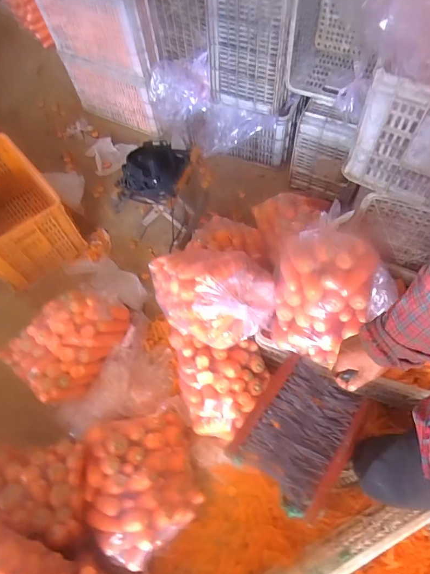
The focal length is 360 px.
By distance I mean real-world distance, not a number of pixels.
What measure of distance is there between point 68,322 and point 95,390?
23.4 cm

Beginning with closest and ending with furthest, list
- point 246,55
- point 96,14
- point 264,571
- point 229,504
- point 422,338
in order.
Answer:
point 422,338, point 264,571, point 229,504, point 246,55, point 96,14

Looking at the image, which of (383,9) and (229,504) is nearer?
(383,9)

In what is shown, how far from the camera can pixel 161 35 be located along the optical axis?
165.5 centimetres

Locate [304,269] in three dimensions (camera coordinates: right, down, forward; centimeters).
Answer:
(21.7, -4.1, 85.6)

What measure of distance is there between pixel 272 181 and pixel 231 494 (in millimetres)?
1306

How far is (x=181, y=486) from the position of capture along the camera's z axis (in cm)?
92.9

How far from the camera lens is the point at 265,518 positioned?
0.983m

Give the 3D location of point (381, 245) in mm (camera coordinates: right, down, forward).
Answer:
(495, -121, 1050)

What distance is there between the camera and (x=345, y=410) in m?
0.867

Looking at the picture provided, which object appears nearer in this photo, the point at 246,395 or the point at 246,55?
the point at 246,395

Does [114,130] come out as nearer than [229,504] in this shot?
No

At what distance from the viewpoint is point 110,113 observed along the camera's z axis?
2003mm

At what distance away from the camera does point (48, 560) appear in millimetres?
777

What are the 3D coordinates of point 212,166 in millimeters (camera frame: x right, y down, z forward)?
(-11, -570, 1717)

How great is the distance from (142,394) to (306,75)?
1.408 metres

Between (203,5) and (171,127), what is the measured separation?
1.557 feet

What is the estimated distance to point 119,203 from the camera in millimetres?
1322

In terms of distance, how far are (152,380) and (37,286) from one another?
2.177 feet

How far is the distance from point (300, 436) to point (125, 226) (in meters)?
1.235

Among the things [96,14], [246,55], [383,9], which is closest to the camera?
[383,9]

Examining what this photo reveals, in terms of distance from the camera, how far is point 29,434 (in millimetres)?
1393

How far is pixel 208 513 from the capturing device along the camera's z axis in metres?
0.991
